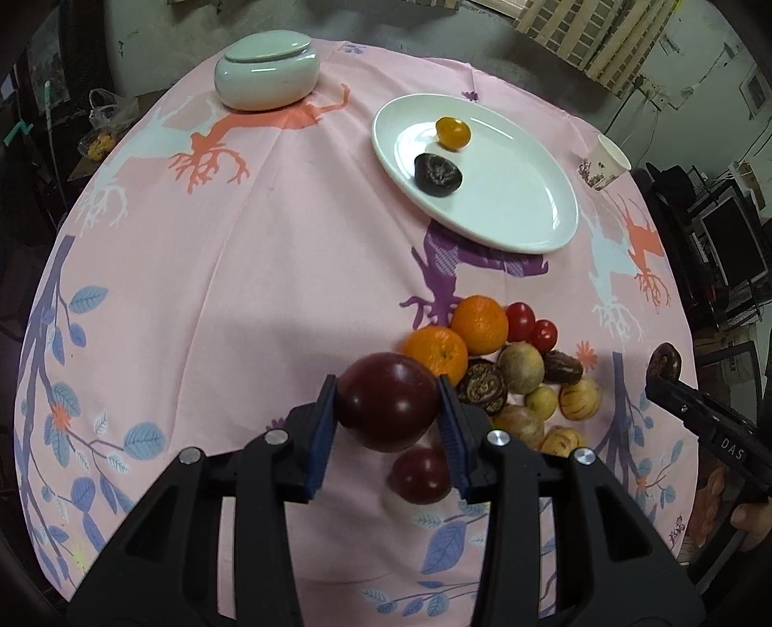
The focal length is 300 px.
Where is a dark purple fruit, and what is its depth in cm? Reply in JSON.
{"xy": [387, 397], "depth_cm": 10.1}
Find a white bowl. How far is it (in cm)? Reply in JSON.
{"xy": [271, 68], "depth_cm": 23.3}
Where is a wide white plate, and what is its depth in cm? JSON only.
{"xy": [516, 201], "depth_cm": 30.1}
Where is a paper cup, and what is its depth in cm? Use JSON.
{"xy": [607, 162], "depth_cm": 30.8}
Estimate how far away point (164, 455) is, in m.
0.144
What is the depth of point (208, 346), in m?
0.182
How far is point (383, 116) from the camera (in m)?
0.275
